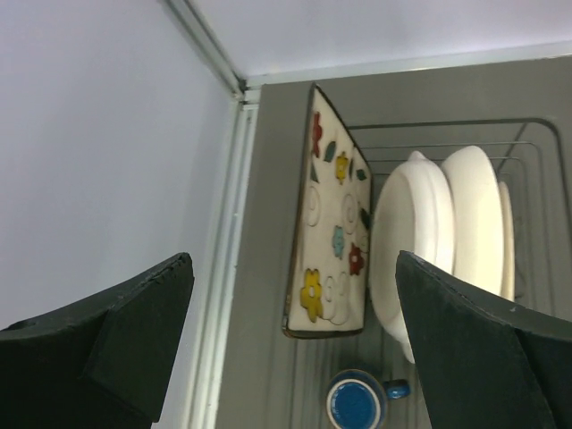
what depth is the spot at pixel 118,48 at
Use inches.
around 15.6 inches
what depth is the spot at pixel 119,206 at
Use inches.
around 15.9 inches
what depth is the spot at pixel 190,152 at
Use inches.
around 21.4 inches
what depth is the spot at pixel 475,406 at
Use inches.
around 3.2 inches
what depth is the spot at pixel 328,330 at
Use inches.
around 12.5 inches
